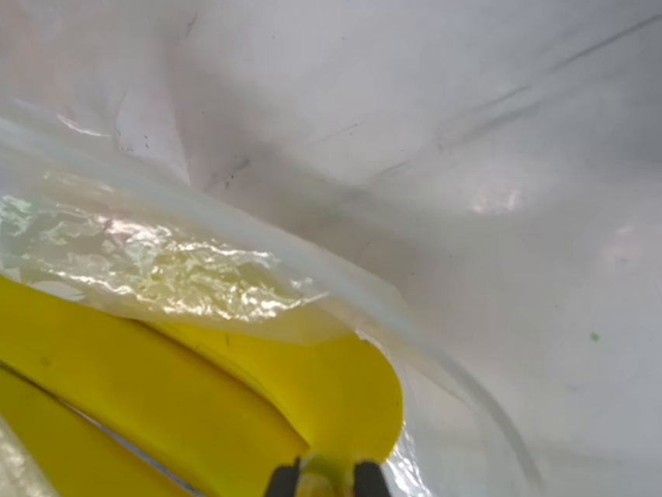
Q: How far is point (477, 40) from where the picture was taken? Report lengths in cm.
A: about 11.2 centimetres
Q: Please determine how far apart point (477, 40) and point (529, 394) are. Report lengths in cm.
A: about 9.4 centimetres
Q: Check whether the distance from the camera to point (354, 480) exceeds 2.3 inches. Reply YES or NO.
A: YES
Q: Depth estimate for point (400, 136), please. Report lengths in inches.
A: about 5.5 inches
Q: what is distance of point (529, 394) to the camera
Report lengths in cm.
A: about 15.3 centimetres
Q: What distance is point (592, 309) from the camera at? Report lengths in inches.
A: about 4.9 inches
